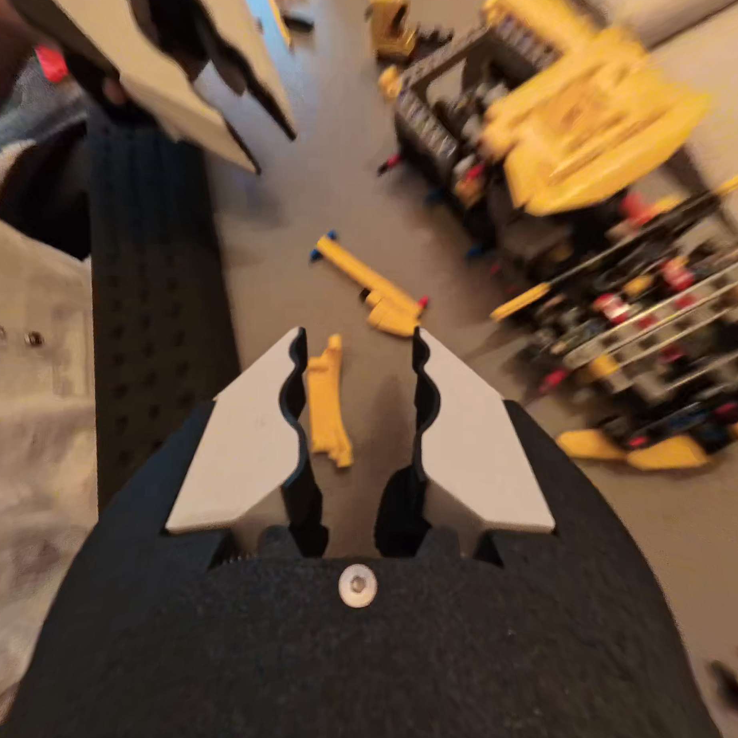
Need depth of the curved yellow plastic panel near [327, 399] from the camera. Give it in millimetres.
188

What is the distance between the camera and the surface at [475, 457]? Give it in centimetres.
7.6

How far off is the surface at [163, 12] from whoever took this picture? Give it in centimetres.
16.1

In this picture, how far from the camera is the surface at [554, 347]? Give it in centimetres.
14.7

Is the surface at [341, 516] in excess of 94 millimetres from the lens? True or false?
True.

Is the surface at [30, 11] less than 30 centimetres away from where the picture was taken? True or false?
True.

